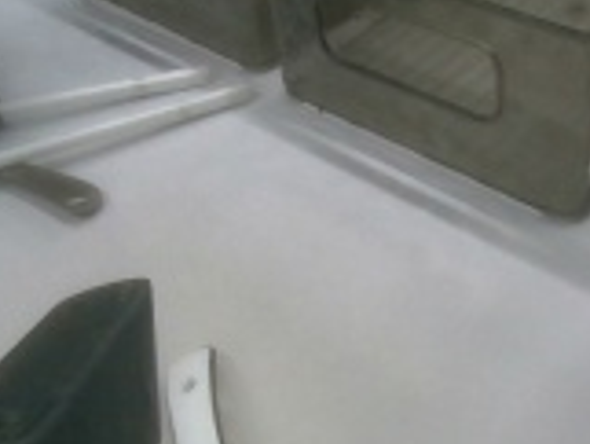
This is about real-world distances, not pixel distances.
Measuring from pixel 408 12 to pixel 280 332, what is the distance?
0.117 m

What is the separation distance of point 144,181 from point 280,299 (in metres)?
0.091

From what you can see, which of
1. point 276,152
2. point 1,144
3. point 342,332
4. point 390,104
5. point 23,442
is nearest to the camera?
point 23,442

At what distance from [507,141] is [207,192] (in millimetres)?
119

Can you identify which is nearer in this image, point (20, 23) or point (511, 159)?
point (511, 159)

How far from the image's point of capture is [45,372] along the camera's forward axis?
0.074m

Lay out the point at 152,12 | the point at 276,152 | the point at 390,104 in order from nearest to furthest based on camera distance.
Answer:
1. the point at 390,104
2. the point at 276,152
3. the point at 152,12

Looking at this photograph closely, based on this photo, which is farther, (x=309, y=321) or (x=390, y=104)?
(x=390, y=104)

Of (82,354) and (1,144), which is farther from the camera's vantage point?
(1,144)

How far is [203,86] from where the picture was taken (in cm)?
38.0

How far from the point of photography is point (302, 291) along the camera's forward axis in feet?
0.908

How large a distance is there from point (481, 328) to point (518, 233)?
0.150ft

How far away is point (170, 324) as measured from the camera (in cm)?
27.5

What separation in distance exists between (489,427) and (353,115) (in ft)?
0.500

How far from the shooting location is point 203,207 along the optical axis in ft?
1.038

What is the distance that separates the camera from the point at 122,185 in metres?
0.334

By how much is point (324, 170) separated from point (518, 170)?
79 millimetres

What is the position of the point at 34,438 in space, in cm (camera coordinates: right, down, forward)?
(-2.1, 1.7, 6.4)

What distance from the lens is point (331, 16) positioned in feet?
1.008

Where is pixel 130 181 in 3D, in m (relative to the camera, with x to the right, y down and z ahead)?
(-0.067, -0.016, 0.334)

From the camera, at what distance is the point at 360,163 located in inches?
12.70

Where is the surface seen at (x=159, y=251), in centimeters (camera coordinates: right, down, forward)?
(-5.0, 1.1, 30.1)

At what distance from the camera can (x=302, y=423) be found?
23.8 centimetres
